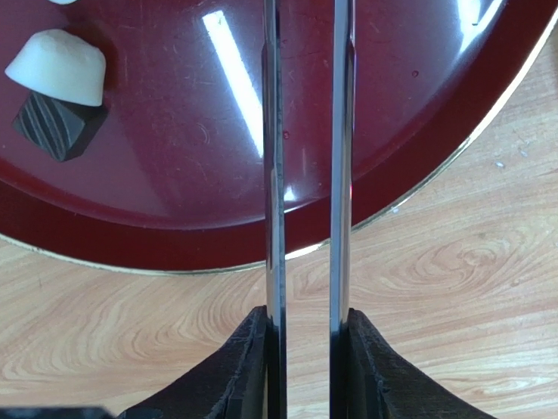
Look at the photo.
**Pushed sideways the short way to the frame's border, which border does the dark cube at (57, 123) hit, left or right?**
left

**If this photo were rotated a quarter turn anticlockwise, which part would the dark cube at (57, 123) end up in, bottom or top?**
bottom

